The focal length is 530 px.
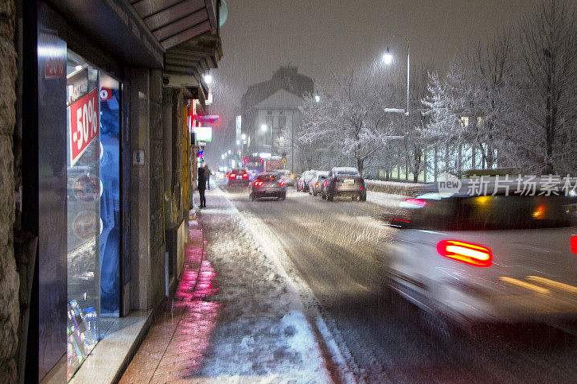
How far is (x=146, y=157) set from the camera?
5776 millimetres

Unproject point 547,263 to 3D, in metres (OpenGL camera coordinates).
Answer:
(2.31, -0.64, -4.68)

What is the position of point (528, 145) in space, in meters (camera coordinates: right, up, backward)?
(11.02, 2.12, -23.93)

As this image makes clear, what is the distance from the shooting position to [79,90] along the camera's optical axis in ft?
15.2

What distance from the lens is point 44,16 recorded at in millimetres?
3146

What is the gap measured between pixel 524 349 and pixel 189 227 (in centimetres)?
1174

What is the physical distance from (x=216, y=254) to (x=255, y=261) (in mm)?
1260

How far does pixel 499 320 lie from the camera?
17.7 ft

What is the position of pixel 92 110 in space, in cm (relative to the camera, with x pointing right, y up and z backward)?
(-183, 77, -494)

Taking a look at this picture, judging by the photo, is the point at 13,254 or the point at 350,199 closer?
the point at 13,254

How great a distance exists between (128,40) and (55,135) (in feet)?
5.76

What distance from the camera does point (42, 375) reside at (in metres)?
3.06

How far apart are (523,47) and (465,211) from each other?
68.8ft

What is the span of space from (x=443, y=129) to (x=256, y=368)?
91.8 feet

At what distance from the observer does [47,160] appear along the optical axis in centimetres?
310

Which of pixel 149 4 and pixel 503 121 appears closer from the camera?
pixel 149 4

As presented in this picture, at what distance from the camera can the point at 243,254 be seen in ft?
35.6

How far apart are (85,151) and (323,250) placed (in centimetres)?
714

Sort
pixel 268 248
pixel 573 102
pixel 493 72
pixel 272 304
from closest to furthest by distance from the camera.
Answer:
pixel 272 304 → pixel 268 248 → pixel 573 102 → pixel 493 72

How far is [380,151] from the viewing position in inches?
1796

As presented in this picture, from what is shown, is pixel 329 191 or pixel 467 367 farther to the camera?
pixel 329 191

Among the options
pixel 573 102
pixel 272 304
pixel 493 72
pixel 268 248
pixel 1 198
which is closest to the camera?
pixel 1 198

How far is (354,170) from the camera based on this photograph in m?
29.0
